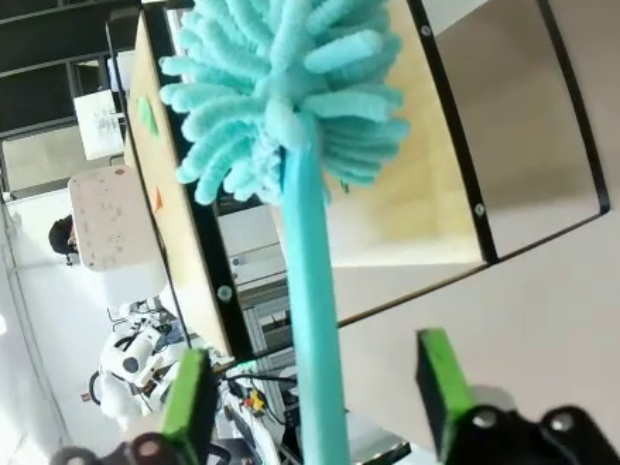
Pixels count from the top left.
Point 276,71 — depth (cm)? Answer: Roughly 14.6 cm
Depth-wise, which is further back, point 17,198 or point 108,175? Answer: Point 17,198
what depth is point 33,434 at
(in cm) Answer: Roughly 424.5 cm
